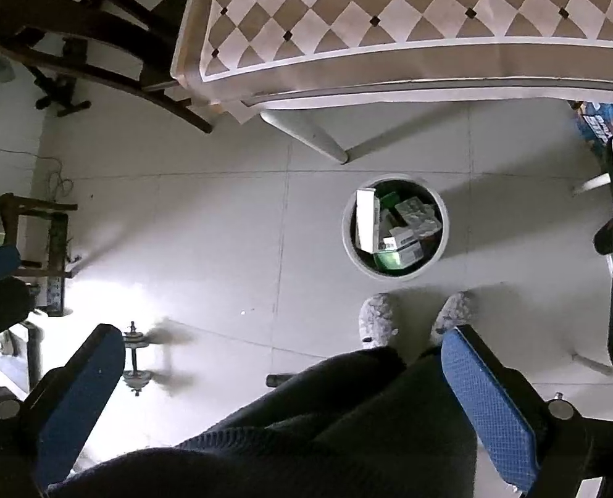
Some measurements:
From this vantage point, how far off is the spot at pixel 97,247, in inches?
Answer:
Roughly 66.0 in from the viewpoint.
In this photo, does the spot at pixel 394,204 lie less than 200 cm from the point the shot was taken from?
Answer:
yes
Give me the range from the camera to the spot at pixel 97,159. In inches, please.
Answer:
About 68.0 in.
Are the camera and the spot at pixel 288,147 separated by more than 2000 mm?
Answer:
no
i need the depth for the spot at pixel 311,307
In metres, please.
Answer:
Looks like 1.213 m.
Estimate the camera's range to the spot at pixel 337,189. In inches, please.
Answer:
Approximately 47.2 in.
